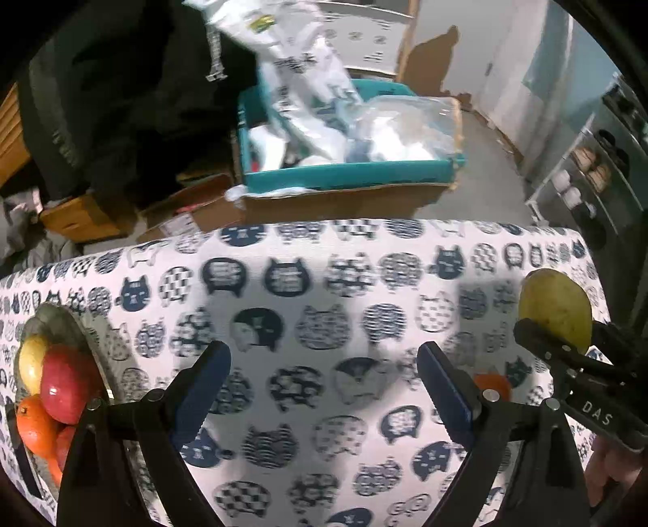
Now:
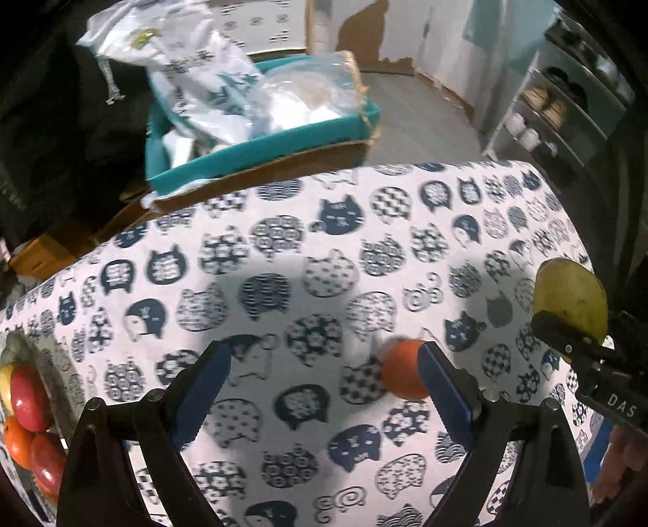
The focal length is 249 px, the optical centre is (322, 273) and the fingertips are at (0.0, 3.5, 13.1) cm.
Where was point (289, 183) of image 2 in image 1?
[411, 223]
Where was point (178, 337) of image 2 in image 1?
[296, 353]
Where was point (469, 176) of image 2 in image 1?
[537, 241]
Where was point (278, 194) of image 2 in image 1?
[404, 232]
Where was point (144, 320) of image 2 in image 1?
[256, 330]
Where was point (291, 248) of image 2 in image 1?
[410, 285]
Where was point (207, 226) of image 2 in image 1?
[335, 247]
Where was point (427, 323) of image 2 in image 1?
[495, 362]
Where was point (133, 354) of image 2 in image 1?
[241, 365]
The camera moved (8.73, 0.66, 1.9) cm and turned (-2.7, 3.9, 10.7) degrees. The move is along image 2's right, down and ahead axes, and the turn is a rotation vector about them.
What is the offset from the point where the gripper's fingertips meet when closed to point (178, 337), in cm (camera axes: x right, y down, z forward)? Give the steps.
Same point in image 1: (296, 353)
Lens distortion: too large to triangulate
Depth: about 16.1 cm
Right of the camera: about -10.9 cm
Down from the camera: about 4.8 cm
Offset = (right, down, depth) - fingertips = (-10.9, 4.8, 16.1) - (0.0, 3.5, 13.1) = (-10.9, 1.3, 3.0) cm
Between the fingers? no
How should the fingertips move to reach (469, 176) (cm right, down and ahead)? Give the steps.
Same point in image 1: (537, 241)
Lens distortion: too large to triangulate
Depth: about 23.3 cm
Right of the camera: about 16.8 cm
Down from the camera: about -11.1 cm
Offset = (right, down, depth) - fingertips = (16.8, -11.1, 23.3) - (0.0, 3.5, 13.1) = (16.8, -14.6, 10.2) cm
Between the fingers? no
